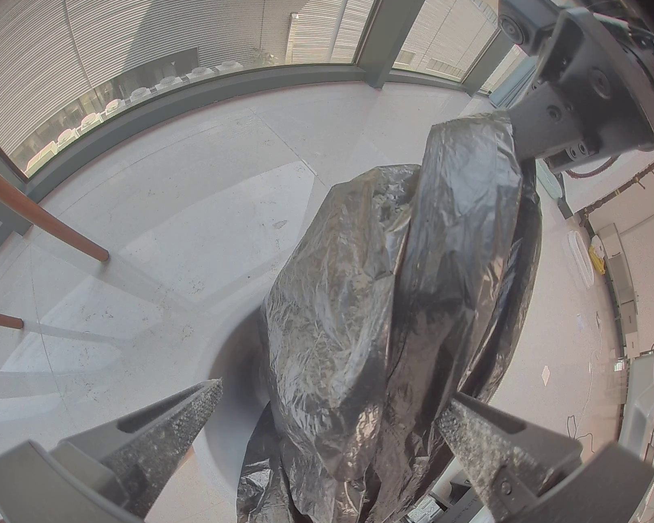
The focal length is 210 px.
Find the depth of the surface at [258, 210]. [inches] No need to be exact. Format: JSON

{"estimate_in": 18}

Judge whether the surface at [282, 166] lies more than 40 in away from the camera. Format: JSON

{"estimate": false}

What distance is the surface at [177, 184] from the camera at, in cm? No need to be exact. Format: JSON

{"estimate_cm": 42}

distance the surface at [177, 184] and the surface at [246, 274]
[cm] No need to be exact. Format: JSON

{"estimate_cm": 30}

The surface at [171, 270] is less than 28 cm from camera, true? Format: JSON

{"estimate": false}

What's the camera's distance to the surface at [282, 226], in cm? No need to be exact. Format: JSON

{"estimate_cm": 45}

